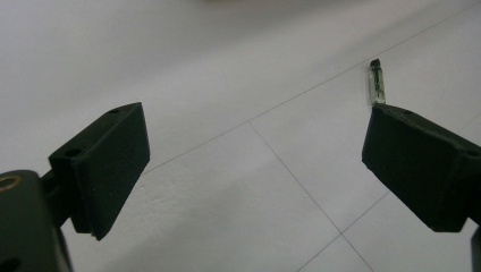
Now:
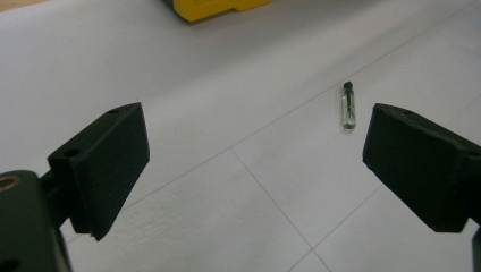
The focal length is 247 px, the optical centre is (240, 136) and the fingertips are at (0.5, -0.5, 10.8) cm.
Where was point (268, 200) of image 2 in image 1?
[290, 178]
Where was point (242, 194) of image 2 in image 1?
[261, 170]
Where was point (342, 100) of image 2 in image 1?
[369, 79]
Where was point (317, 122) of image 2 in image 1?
[342, 100]
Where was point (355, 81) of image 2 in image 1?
[383, 60]
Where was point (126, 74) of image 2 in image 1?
[133, 42]
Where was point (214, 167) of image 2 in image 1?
[231, 140]
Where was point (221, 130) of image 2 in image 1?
[238, 103]
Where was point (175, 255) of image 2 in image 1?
[186, 233]
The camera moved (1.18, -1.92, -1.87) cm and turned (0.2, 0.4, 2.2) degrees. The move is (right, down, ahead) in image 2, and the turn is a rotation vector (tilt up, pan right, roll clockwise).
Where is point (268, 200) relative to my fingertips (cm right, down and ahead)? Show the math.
Match in image 1: (290, 178)
Lens distortion: small
Corrected for the turn = (290, 178) rotated by (-0.2, -0.4, -2.2) degrees = (290, 177)
Shift in y = 177 - 200 = -23 px
Pixels from centre = 177 - 136 = 41 px
Depth = (focal length * move down - pixels from centre * move ahead) / shift = (247 * (-1.92) - 41 * (-1.87)) / (-23) = (-474.24 - (-76.67)) / (-23) = -397.57 / (-23) = 17.3 cm
Right of the camera = (x - centre x) * depth / focal length = (268 - 240) * 17.3 / 247 = 2.0 cm
Down from the camera = (y - centre y) * depth / focal length = (200 - 136) * 17.3 / 247 = 4.5 cm
Offset = (right, down, depth) - fingertips = (2.0, 4.5, 17.3) - (0.5, -0.5, 10.8) = (1.5, 5.0, 6.5) cm
Between the fingers? no
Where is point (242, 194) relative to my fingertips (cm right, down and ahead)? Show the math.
Match in image 1: (261, 170)
Lens distortion: small
Corrected for the turn = (261, 170) rotated by (-0.2, -0.4, -2.2) degrees = (261, 170)
Shift in y = 170 - 194 = -24 px
Pixels from centre = 170 - 136 = 34 px
Depth = (focal length * move down - pixels from centre * move ahead) / shift = (247 * (-1.92) - 34 * (-1.87)) / (-24) = (-474.24 - (-63.58)) / (-24) = -410.66 / (-24) = 17.1 cm
Right of the camera = (x - centre x) * depth / focal length = (242 - 240) * 17.1 / 247 = 0.1 cm
Down from the camera = (y - centre y) * depth / focal length = (194 - 136) * 17.1 / 247 = 4.0 cm
Offset = (right, down, depth) - fingertips = (0.1, 4.0, 17.1) - (0.5, -0.5, 10.8) = (-0.4, 4.5, 6.3) cm
Between the fingers? no
